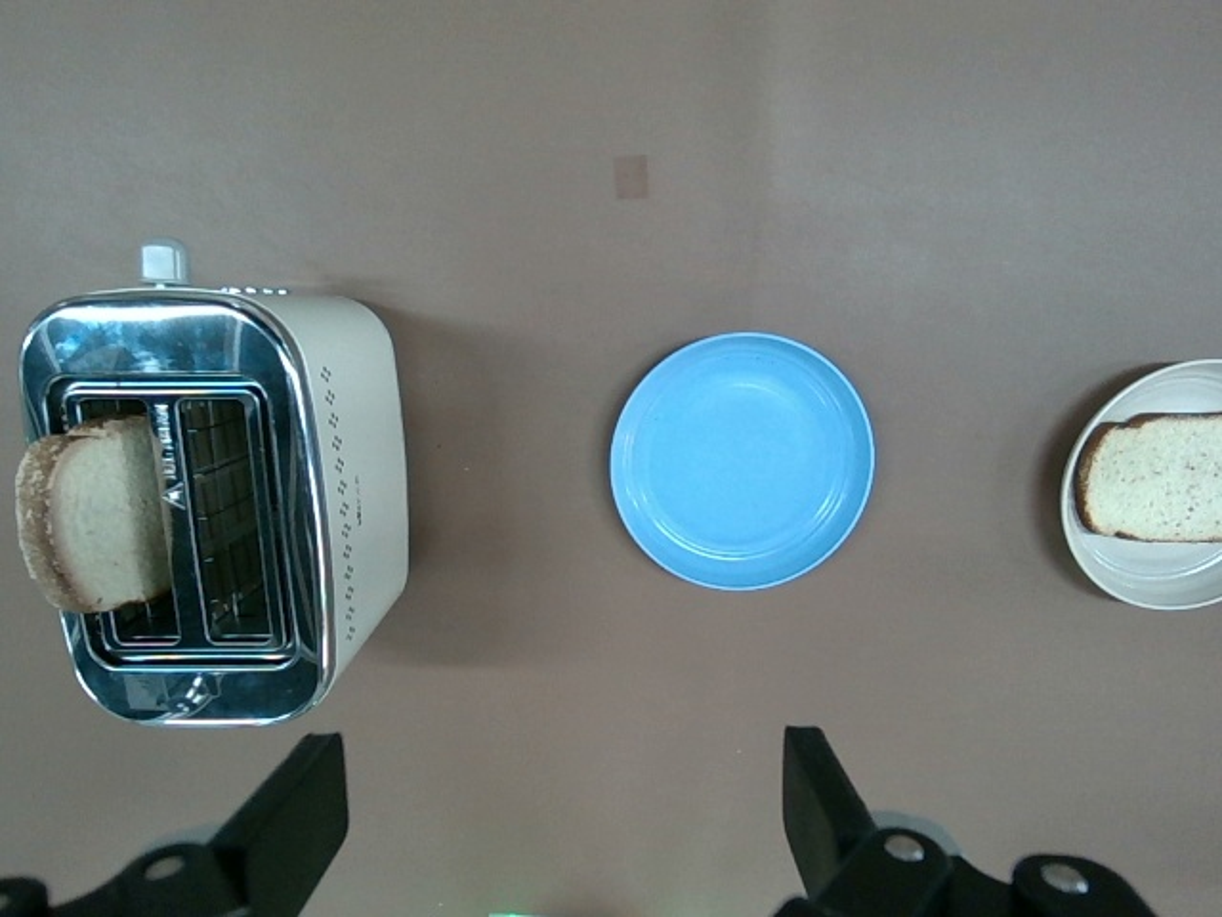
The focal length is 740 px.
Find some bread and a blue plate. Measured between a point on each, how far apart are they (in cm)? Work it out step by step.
Bread: pixel (90, 530), depth ≈ 37.4 cm
Blue plate: pixel (745, 440), depth ≈ 56.9 cm
Gap in the image plane ≈ 37.1 cm
Depth gap = 56.9 - 37.4 = 19.5 cm
Distance = √(gap in the image plane² + depth gap²) = √(37.1² + 19.5²) = 41.9 cm
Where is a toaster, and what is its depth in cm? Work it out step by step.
Location: (264, 386)
Opposite edges: (197, 289), (251, 723)
Size in the image = √((251 - 197)² + (723 - 289)²) = 437 px
Physical size ≈ 24.6 cm
Depth = focal length · physical size / size in the image = 740 · 24.6 / 437 = 41.7 cm
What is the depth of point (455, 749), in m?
0.63
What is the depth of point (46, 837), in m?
0.65
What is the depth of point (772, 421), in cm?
56.5
